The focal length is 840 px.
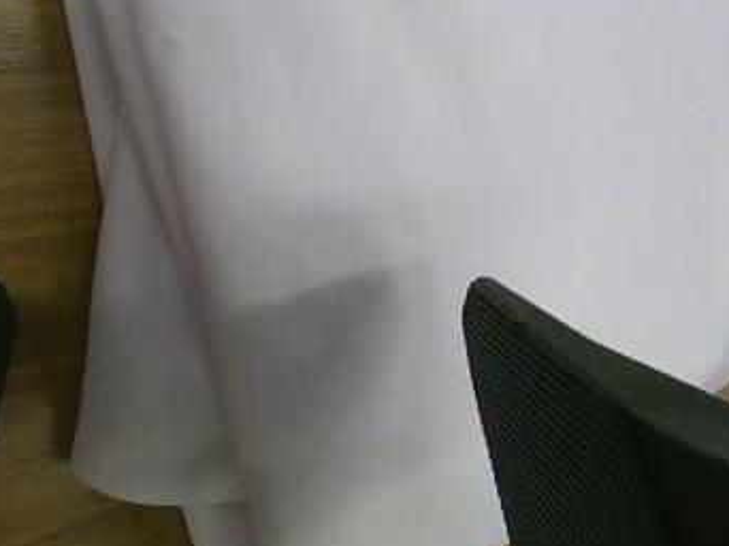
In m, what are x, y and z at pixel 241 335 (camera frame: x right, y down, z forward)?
(-0.021, 0.011, 0.145)

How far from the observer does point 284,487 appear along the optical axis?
0.509ft

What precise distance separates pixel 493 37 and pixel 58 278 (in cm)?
10.0

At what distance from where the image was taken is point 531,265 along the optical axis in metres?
0.18

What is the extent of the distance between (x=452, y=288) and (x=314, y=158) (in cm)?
4.2

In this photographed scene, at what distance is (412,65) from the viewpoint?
0.16 m

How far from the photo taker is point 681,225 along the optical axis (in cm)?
21.2

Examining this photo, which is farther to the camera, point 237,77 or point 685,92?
point 685,92

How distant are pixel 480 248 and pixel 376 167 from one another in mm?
32

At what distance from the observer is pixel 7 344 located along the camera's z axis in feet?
0.47

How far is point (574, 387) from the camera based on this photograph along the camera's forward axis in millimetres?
102

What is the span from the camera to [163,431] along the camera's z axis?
155mm

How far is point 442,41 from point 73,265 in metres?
0.08

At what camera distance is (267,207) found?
144mm

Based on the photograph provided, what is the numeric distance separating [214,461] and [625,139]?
0.385 ft

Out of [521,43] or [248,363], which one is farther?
[521,43]

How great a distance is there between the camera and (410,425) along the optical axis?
17.0 cm

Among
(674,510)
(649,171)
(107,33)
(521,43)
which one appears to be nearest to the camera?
(674,510)

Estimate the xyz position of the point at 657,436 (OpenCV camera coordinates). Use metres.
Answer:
(0.027, 0.015, 0.084)

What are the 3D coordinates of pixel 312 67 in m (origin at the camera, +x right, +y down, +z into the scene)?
(-0.009, -0.036, 0.146)

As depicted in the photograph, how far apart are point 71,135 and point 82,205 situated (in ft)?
0.04

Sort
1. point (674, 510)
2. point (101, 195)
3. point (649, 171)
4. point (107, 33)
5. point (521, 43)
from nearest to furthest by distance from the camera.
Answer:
point (674, 510), point (107, 33), point (101, 195), point (521, 43), point (649, 171)

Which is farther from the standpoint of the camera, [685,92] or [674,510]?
[685,92]
